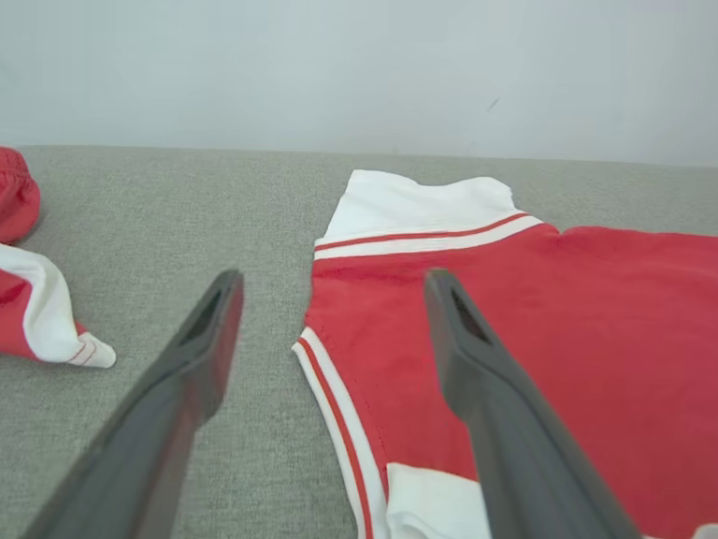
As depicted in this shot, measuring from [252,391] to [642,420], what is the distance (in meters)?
0.172

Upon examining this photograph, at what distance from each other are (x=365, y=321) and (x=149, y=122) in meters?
0.416

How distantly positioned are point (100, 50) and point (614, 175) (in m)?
0.544

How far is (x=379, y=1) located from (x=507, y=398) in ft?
1.642

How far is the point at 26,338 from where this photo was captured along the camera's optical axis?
18.6 cm

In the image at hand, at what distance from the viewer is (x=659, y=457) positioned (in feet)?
0.660

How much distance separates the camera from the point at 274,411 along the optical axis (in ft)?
0.656

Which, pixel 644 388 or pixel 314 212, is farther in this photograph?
pixel 314 212

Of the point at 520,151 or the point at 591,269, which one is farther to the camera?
the point at 520,151

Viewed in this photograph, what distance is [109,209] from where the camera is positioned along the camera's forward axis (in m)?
0.295

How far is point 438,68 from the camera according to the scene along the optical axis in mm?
527

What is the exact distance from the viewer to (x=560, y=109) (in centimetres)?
58.3

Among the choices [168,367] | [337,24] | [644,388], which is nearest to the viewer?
[168,367]

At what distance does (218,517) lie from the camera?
0.169 meters

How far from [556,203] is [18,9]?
54.9cm

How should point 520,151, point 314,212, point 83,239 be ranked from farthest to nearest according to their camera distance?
point 520,151 → point 314,212 → point 83,239

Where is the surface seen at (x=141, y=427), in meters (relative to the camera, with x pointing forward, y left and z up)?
(0.067, 0.032, -0.023)

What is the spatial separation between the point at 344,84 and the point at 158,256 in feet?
1.134

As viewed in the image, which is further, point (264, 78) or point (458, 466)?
point (264, 78)

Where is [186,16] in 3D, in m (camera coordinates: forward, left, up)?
(0.447, 0.180, 0.265)

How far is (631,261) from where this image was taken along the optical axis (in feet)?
0.993

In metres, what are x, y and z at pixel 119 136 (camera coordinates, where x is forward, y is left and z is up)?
(0.509, 0.283, 0.157)

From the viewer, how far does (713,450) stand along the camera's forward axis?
205 millimetres
